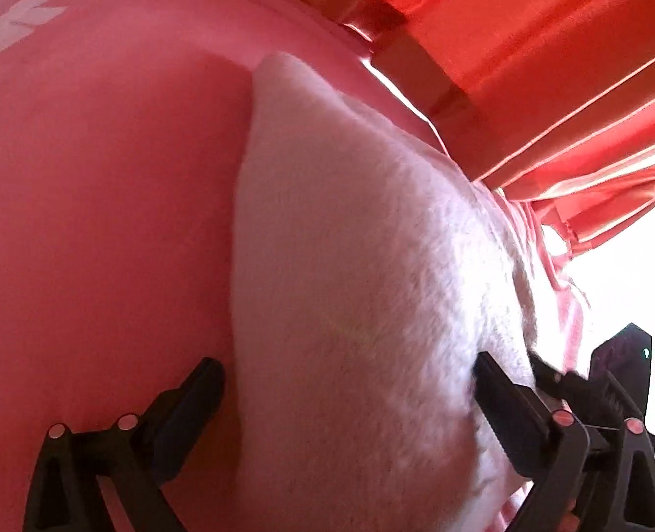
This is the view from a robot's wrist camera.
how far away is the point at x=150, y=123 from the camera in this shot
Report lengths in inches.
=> 4.8
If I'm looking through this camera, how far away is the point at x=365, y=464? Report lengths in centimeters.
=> 7.6
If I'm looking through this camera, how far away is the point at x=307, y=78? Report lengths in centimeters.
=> 15.4
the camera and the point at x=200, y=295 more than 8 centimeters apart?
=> yes
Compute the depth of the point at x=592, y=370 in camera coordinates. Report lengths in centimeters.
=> 11.7
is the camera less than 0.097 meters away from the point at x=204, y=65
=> no
